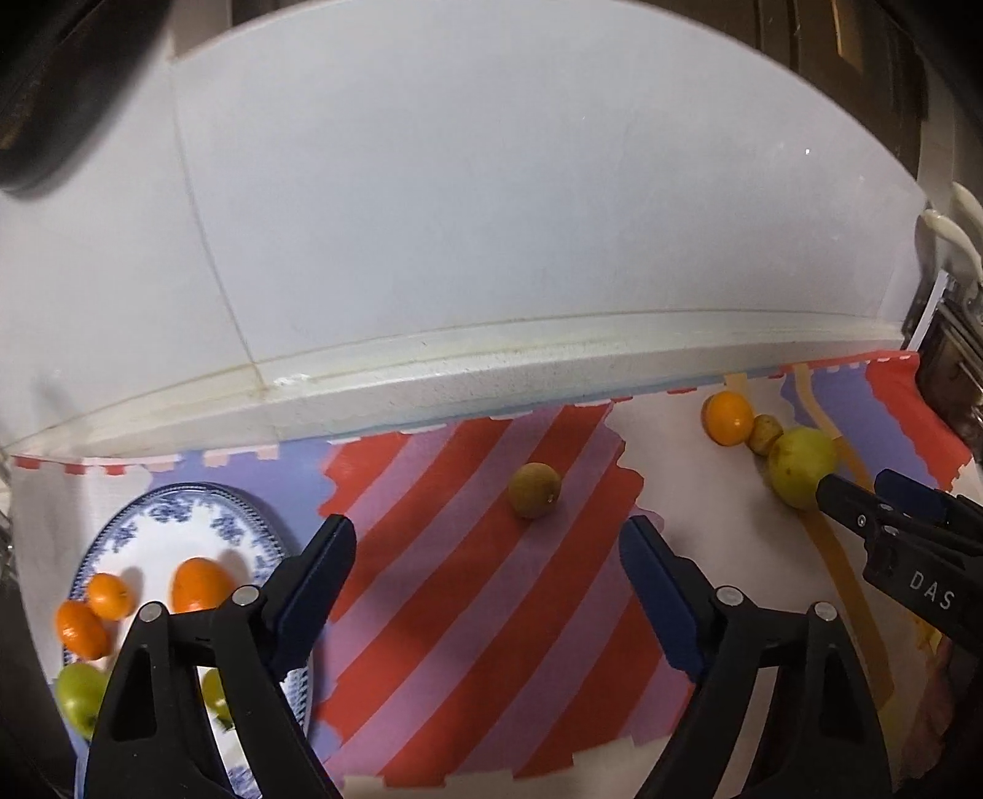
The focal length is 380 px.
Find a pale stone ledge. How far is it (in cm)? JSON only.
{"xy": [491, 381], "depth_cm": 21.5}
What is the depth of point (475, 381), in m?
0.213
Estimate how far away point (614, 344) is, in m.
0.218
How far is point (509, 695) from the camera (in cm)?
12.6
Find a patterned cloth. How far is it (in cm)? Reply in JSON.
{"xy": [466, 590], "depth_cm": 16.2}
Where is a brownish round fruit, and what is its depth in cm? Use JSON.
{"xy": [534, 490], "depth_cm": 17.7}
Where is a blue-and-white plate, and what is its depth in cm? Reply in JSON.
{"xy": [184, 516], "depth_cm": 17.5}
